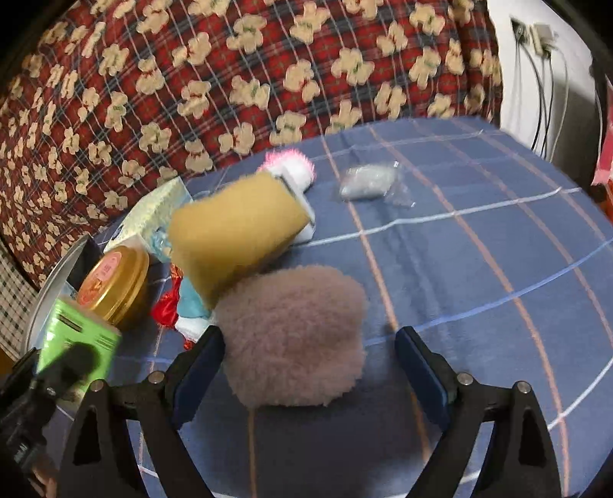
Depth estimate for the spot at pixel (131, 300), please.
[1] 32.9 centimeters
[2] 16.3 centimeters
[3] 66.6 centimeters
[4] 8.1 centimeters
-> [2]
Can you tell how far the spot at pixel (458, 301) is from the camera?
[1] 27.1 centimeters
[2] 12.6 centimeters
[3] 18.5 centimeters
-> [2]
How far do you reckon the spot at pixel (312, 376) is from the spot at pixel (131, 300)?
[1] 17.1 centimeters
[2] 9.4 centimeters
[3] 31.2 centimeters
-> [1]
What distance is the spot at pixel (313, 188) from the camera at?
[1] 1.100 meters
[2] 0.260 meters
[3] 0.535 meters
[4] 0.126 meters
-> [2]
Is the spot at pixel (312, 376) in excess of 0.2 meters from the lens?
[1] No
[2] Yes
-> [1]
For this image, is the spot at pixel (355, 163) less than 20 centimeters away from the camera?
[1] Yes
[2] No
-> [2]
